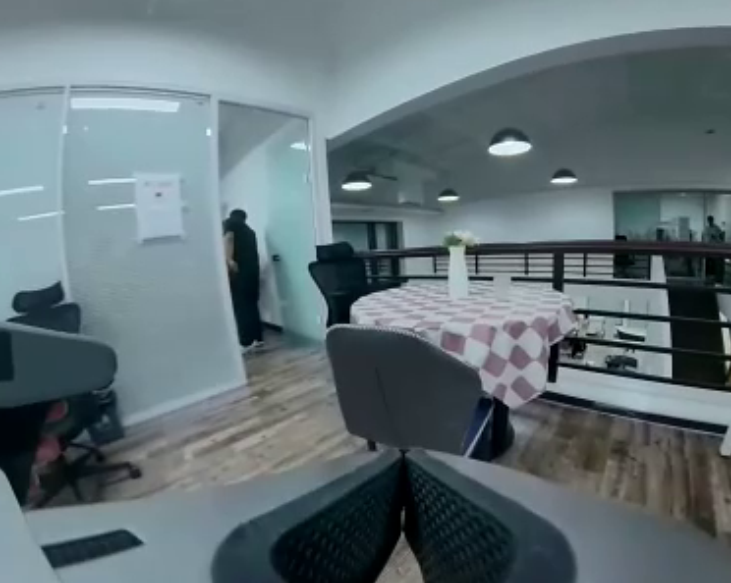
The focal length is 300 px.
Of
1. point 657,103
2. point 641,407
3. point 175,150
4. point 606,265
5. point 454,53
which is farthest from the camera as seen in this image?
point 606,265

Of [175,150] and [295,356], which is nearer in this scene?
[175,150]

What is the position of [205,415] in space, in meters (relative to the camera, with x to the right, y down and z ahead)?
(-1.156, 0.862, 1.938)

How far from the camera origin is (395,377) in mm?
693

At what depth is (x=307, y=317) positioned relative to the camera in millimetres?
3189

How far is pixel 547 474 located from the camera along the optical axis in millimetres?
1016

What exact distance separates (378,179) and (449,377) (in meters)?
5.422

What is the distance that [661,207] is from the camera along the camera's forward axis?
3.834 metres

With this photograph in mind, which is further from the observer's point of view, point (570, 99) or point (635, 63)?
point (570, 99)

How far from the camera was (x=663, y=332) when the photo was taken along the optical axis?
2580 mm

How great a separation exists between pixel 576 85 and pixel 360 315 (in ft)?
14.038

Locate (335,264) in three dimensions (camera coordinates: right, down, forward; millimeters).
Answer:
(-250, -223, 2431)

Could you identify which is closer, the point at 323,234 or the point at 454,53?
the point at 454,53

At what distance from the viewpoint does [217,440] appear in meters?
1.628

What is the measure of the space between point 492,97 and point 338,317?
375.5 cm

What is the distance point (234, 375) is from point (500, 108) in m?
4.793

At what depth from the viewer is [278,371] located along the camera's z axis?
2.643m

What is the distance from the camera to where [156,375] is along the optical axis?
6.424ft

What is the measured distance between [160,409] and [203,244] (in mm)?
1273

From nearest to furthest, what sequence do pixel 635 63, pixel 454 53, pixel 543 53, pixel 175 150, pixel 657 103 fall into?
pixel 543 53 → pixel 454 53 → pixel 175 150 → pixel 635 63 → pixel 657 103

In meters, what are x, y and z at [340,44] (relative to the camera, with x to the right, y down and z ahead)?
(-0.310, -2.438, 2.488)

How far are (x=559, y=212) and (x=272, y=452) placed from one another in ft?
20.125

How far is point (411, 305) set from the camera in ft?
4.076
